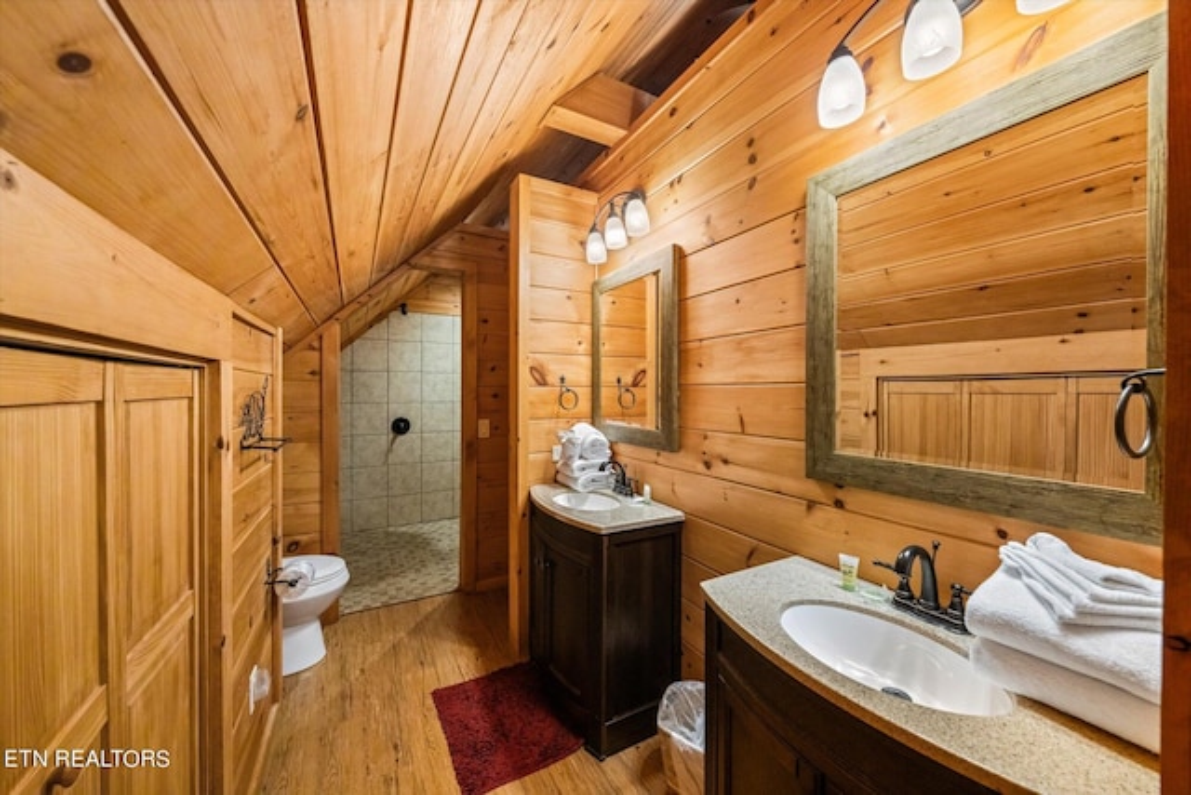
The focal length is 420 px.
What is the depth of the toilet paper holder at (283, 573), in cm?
162.6
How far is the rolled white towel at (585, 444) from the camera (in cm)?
212.7
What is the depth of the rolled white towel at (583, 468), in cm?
210.5
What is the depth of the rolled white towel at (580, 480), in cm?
208.6
